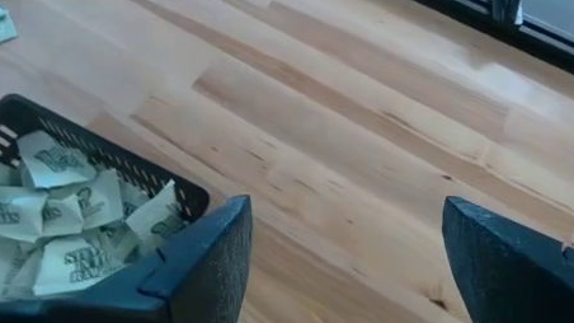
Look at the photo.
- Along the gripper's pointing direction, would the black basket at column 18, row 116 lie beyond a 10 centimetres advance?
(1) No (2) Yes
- 2
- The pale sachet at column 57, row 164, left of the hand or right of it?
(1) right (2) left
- 2
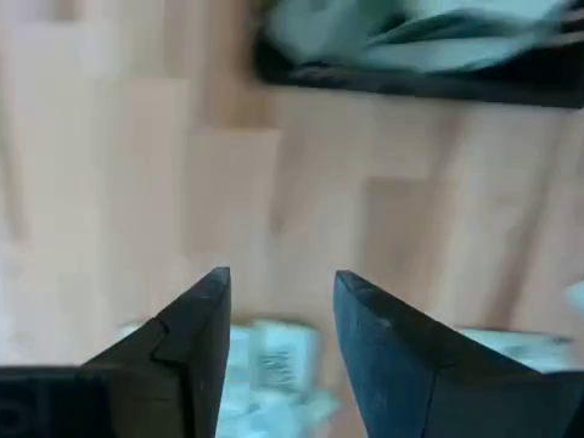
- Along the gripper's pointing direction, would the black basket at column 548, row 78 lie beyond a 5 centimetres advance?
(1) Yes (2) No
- 1
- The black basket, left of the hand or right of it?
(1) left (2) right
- 2
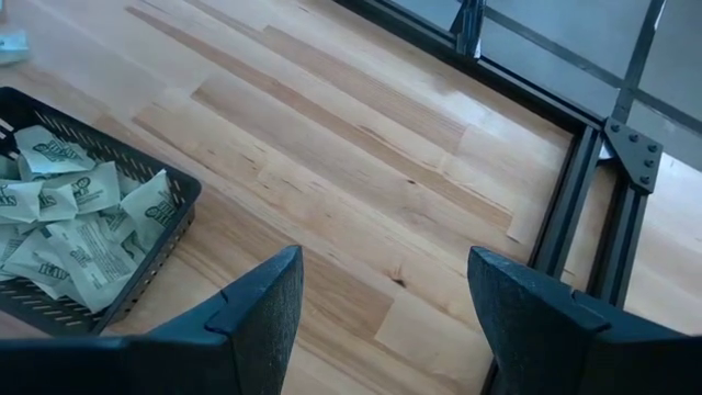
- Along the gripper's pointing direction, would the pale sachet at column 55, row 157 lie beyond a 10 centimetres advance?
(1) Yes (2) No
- 1
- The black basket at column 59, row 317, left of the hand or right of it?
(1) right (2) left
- 2
